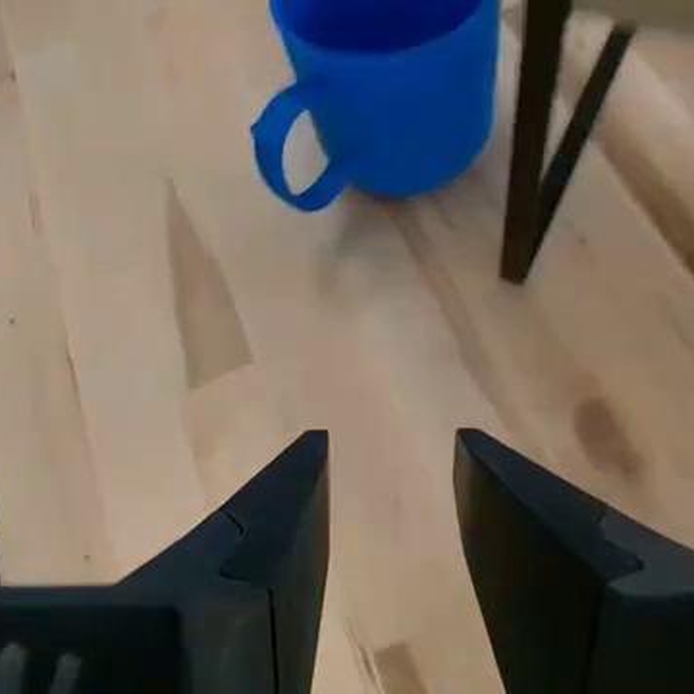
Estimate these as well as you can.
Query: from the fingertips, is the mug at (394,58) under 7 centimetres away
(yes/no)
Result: No.
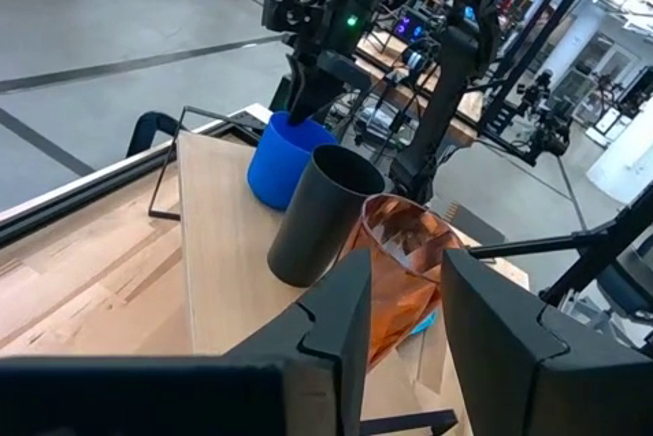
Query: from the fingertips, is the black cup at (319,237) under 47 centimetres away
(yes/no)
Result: Yes.
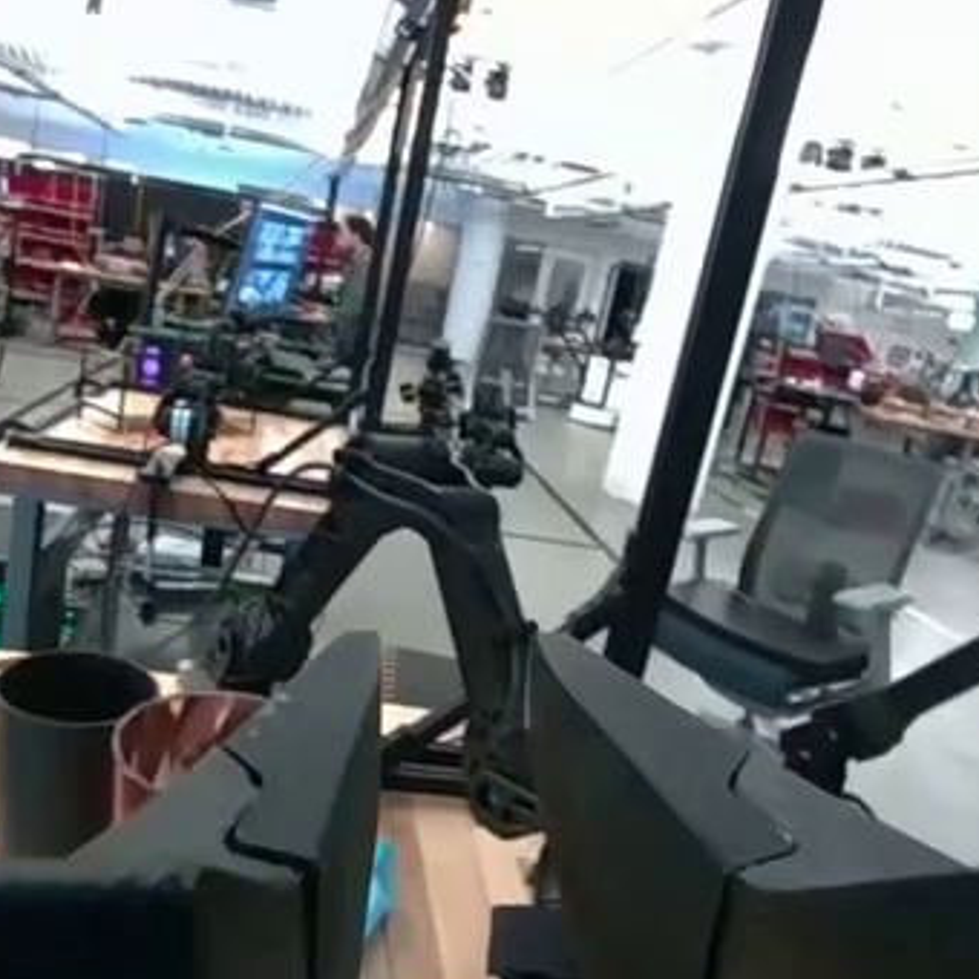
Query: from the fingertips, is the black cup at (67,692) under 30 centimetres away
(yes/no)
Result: No.
